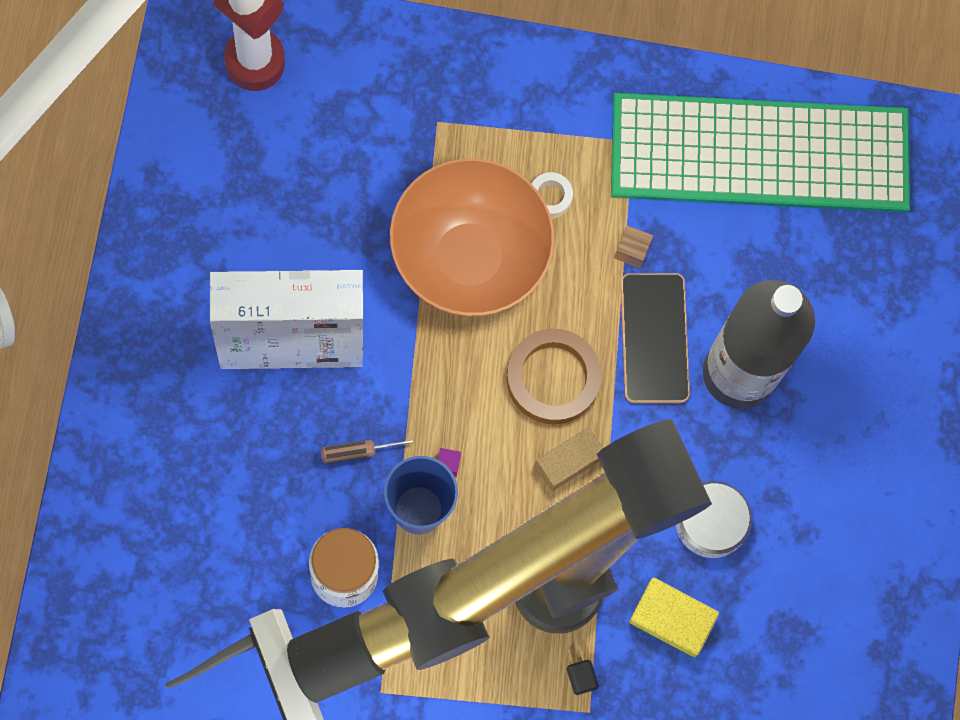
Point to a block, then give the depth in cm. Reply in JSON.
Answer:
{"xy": [450, 459], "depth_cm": 262.3}

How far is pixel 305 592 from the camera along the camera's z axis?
2603 millimetres

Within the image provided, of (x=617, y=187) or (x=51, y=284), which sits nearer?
(x=617, y=187)

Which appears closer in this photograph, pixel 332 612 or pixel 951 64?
pixel 332 612

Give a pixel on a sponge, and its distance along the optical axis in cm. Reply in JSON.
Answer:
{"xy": [673, 617], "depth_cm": 258.6}

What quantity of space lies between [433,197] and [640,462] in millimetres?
706

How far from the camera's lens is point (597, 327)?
2698mm

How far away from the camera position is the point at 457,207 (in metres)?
2.713

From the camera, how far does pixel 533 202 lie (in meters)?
2.674

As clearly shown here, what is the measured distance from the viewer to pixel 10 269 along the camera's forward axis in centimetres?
349.9

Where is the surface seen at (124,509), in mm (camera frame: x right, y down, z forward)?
(-405, 170, 2616)

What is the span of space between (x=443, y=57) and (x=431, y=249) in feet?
0.807

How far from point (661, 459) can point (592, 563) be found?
27.1cm

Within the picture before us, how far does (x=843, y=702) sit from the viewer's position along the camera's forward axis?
8.540ft

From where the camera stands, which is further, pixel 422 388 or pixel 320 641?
pixel 422 388

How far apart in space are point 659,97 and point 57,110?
3.906ft

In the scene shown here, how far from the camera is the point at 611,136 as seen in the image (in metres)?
2.761

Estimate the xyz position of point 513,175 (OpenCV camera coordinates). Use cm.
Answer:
(3.9, -21.4, 266.7)

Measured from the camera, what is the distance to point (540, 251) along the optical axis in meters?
2.674
